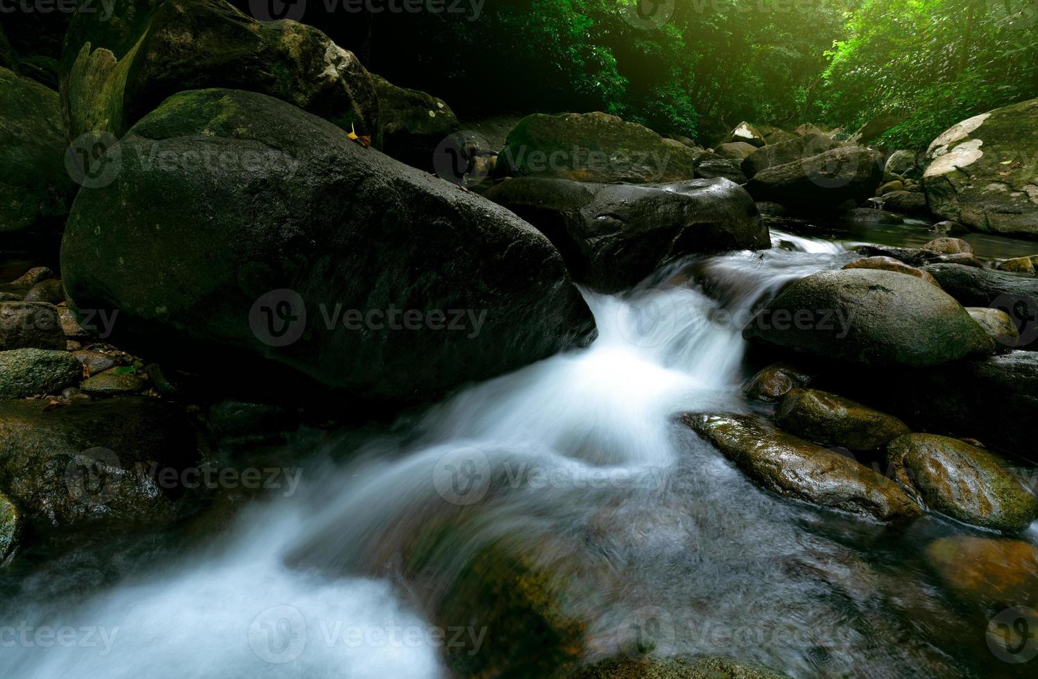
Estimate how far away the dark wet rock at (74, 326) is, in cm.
364.1
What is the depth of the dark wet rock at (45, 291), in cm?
405.5
